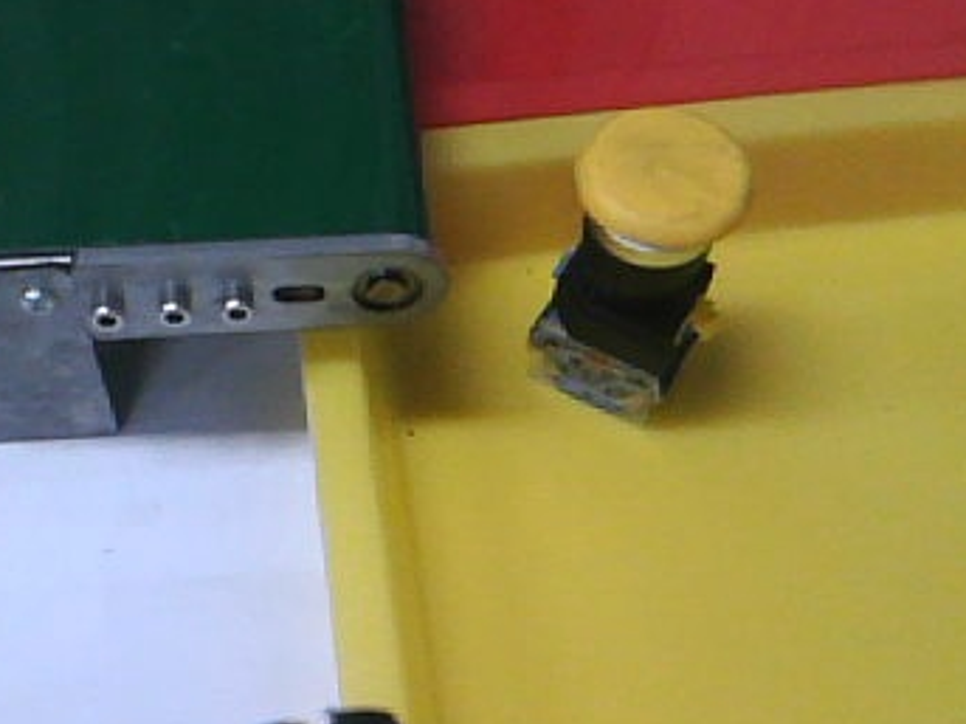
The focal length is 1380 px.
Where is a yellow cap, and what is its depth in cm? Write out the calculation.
Pixel: (666, 178)
Endpoints: (606, 125), (716, 234)
Size in the image = √((716 - 606)² + (234 - 125)²) = 155 px
Physical size ≈ 3.5 cm
Depth = focal length · physical size / size in the image = 1380 · 3.5 / 155 = 31.2 cm
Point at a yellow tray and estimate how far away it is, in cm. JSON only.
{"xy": [809, 680], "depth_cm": 31.8}
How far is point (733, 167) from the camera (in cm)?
29.7
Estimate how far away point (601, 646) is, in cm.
32.3
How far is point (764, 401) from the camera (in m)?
0.356
